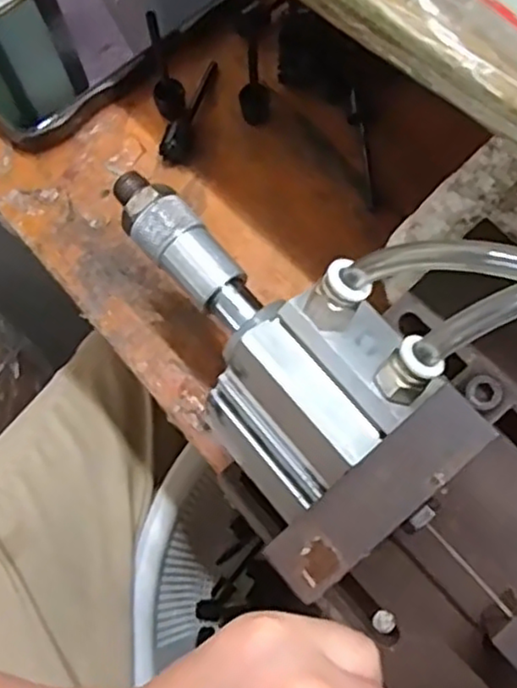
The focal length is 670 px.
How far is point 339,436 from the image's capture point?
19.6 centimetres

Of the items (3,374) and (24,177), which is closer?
(24,177)

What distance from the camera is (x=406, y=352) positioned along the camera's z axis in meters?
0.192

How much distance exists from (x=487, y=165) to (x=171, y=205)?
0.427 feet

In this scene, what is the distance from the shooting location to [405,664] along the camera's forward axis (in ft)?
0.802

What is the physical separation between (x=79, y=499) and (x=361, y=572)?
238 millimetres

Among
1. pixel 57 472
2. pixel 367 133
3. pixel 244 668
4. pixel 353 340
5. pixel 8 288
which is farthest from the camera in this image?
pixel 8 288

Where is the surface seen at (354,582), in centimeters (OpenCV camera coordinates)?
(3.5, 8.8, 25.2)

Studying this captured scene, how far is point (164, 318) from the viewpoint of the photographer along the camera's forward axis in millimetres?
309

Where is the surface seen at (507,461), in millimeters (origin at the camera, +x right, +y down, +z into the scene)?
(92, 43, 247)

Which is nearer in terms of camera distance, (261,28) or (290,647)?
(290,647)

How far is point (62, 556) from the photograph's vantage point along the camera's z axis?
0.418 metres

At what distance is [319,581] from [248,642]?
27 millimetres

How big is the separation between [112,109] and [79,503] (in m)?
0.240

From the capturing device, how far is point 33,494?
17.08 inches

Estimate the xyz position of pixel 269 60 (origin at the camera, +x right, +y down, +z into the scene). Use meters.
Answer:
(0.006, -0.148, 0.344)

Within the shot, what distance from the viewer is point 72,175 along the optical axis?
33.3cm

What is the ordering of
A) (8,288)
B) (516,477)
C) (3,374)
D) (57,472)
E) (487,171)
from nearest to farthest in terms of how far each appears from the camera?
(516,477) < (487,171) < (57,472) < (3,374) < (8,288)

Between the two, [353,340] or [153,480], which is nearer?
[353,340]

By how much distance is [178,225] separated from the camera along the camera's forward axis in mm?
243

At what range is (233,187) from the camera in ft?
1.082

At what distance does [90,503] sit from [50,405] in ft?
0.255

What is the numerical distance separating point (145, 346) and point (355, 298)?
0.444ft
